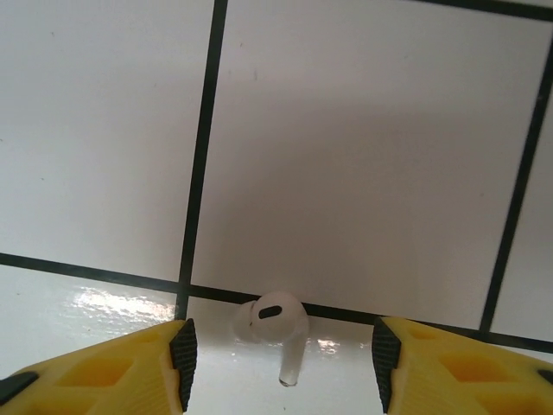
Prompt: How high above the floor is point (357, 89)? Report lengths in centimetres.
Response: 0.0 centimeters

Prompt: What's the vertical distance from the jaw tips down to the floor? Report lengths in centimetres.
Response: 1.9 centimeters

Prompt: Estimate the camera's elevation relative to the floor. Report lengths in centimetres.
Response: 10.7 centimeters

